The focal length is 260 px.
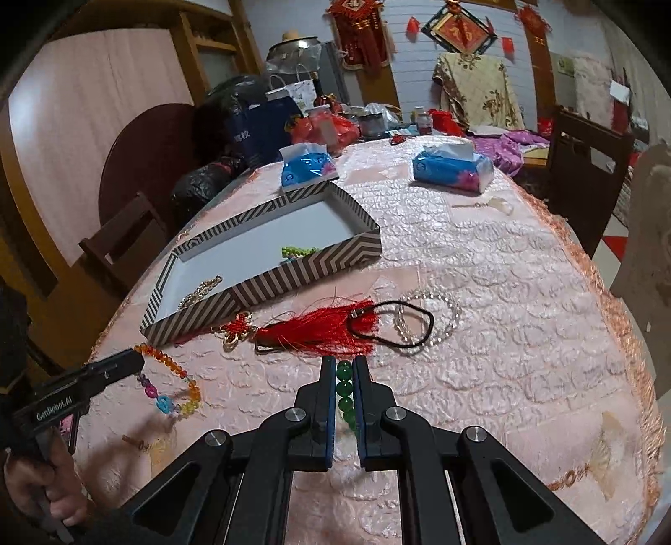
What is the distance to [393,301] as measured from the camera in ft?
0.79

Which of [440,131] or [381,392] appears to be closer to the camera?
[381,392]

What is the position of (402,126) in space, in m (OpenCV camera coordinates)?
(0.267, -0.705, 0.869)

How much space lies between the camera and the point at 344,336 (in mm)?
229

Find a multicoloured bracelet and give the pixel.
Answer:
(170,392)

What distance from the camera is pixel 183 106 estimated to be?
1.04m

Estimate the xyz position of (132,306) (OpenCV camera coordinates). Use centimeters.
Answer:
(-40.4, 1.7, 39.3)

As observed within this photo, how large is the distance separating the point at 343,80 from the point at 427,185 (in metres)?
1.79

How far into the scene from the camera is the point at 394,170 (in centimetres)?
51.2

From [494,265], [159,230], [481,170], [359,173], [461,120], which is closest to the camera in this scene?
[494,265]

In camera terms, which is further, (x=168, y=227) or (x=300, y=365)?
(x=168, y=227)

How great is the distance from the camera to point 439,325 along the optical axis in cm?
21.4

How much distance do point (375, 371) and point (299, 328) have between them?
0.274 feet

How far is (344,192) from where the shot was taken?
37.9 centimetres

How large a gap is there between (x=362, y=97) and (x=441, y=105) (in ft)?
2.78

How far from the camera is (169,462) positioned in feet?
0.55

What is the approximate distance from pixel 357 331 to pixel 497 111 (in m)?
3.11

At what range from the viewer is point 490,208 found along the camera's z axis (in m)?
0.33
